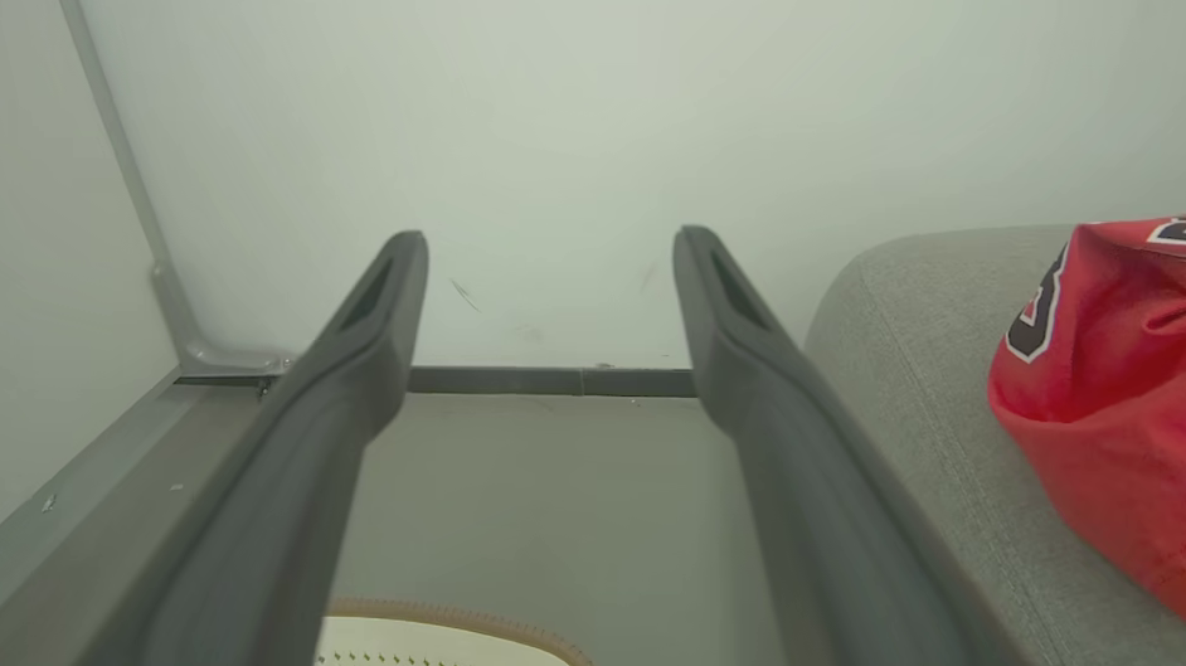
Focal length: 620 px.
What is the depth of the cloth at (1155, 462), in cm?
25.3
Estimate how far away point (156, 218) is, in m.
1.02
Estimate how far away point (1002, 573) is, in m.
0.28
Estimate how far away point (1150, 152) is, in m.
0.66
